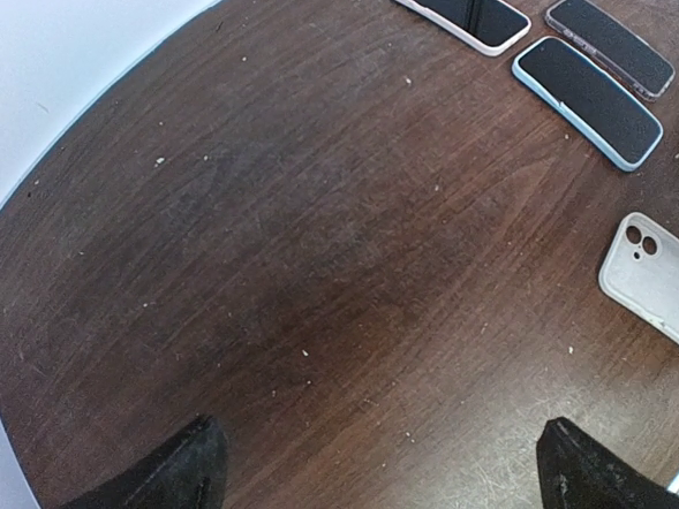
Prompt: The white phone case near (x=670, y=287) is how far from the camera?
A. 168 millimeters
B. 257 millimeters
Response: B

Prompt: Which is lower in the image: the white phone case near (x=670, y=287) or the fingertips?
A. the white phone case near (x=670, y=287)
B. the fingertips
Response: B

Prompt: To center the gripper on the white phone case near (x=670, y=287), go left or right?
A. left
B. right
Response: B

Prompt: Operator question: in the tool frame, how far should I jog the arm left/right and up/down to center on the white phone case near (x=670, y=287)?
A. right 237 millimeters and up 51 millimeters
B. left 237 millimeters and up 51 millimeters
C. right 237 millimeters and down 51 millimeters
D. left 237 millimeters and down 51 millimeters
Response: C

